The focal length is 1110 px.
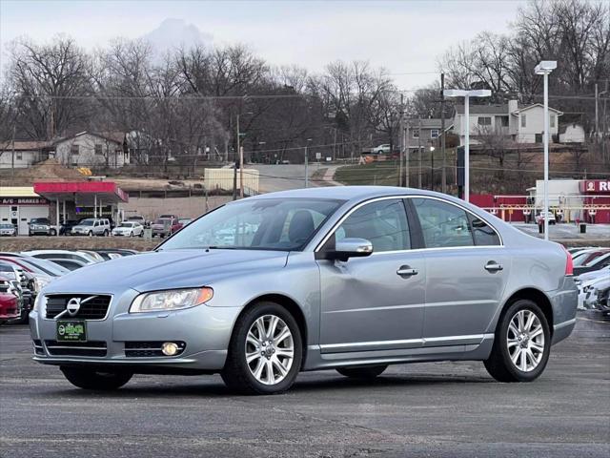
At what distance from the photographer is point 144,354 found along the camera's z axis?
8188mm

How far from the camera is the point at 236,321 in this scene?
8352mm

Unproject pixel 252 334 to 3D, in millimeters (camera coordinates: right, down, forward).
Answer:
(-402, 801, 8430)

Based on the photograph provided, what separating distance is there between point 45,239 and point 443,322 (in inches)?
2462

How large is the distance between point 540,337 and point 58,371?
4733mm

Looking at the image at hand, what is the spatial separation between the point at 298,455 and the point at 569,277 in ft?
18.7

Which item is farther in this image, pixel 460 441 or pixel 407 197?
pixel 407 197

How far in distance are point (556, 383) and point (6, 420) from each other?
528cm

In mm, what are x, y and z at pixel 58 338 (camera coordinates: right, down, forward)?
(-1892, 838, 8516)

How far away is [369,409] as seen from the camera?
25.7 ft

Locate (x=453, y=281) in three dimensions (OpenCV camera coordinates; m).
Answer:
(1.31, 0.47, 9.77)

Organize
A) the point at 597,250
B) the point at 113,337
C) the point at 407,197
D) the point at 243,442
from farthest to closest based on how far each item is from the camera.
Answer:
the point at 597,250
the point at 407,197
the point at 113,337
the point at 243,442

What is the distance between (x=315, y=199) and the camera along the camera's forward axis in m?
9.58

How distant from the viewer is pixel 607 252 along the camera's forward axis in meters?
36.1

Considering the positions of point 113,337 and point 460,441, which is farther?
point 113,337

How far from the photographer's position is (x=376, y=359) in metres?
9.30

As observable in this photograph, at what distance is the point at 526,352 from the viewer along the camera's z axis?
10.3 metres

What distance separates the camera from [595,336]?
1889 cm

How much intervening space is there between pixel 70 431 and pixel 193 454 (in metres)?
1.04

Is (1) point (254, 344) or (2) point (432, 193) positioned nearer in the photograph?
(1) point (254, 344)

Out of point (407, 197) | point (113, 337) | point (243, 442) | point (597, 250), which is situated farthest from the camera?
point (597, 250)

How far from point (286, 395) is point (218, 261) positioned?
115 cm

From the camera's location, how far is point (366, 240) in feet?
29.7
